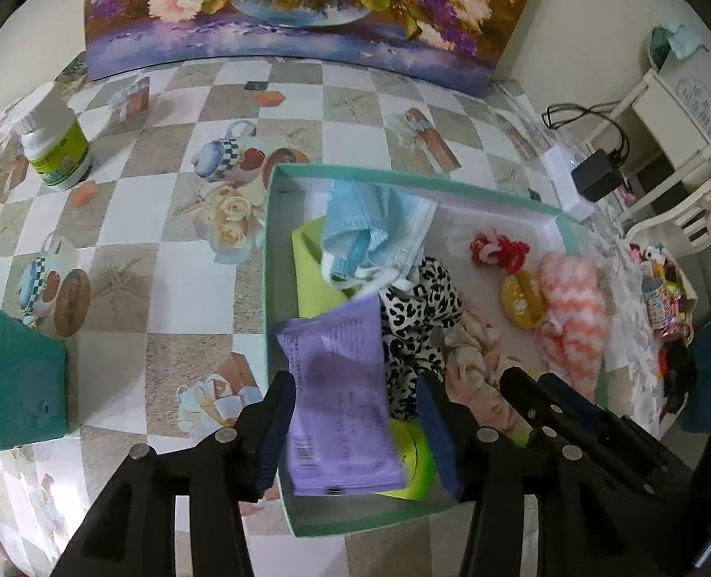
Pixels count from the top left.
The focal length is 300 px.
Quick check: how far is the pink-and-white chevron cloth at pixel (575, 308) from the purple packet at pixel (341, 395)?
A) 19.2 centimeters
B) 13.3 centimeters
A) 19.2 centimeters
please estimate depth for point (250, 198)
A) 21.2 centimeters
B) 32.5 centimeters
A) 21.2 centimeters
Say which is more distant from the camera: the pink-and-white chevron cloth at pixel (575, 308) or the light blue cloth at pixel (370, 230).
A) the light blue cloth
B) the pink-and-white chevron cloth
B) the pink-and-white chevron cloth
